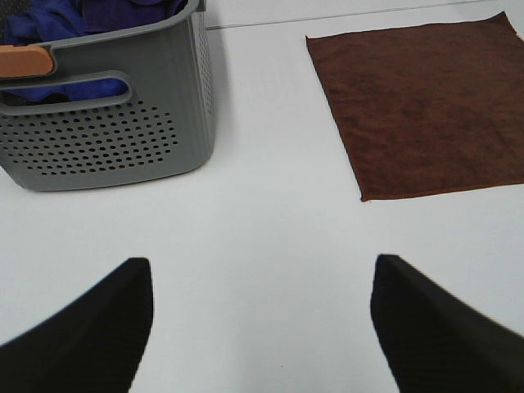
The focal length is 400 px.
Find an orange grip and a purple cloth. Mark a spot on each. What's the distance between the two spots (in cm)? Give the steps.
Orange grip: pixel (24, 59), depth ≈ 31.3 cm
Purple cloth: pixel (110, 15), depth ≈ 49.7 cm
Offset across the image ≈ 10.8 cm
Depth offset = 49.7 - 31.3 = 18.4 cm
Total distance = √(offset across the image² + depth offset²) = √(10.8² + 18.4²) = 21.3 cm
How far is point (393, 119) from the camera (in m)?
0.53
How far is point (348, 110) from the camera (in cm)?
54.5
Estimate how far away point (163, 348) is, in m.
0.35
